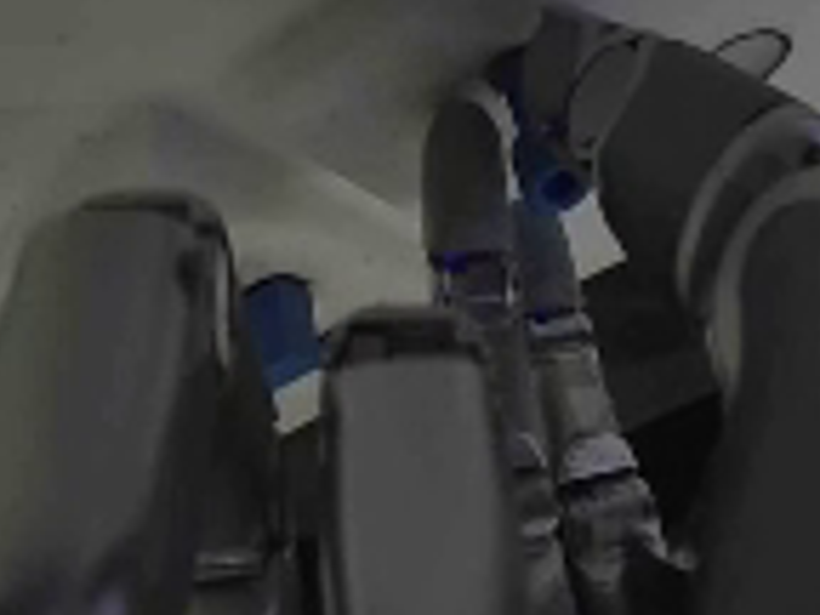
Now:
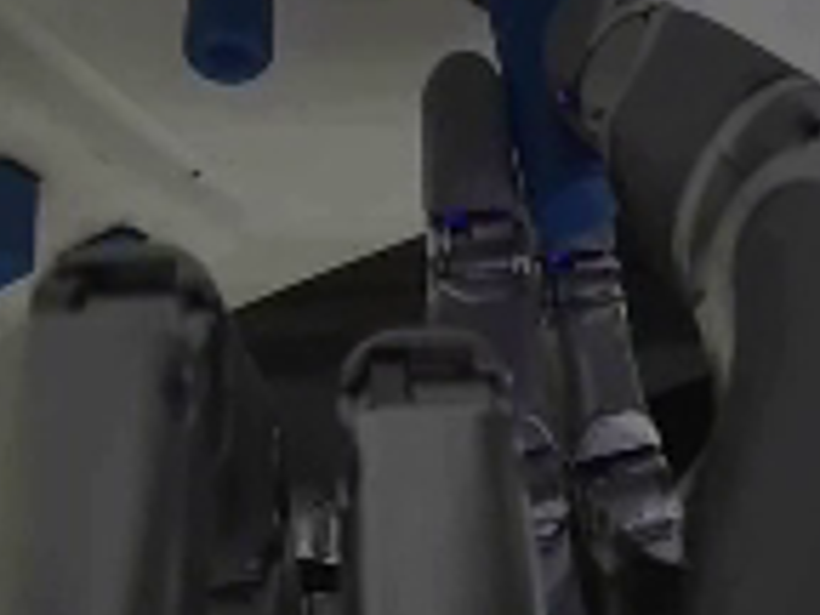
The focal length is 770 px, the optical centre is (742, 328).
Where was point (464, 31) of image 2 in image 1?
hidden
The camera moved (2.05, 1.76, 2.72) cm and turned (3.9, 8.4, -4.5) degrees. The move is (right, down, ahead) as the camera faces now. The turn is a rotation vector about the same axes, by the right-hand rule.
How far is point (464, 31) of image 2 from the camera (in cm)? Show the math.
Same point in image 1: hidden, so can't triangulate
Depth ≈ 14.6 cm
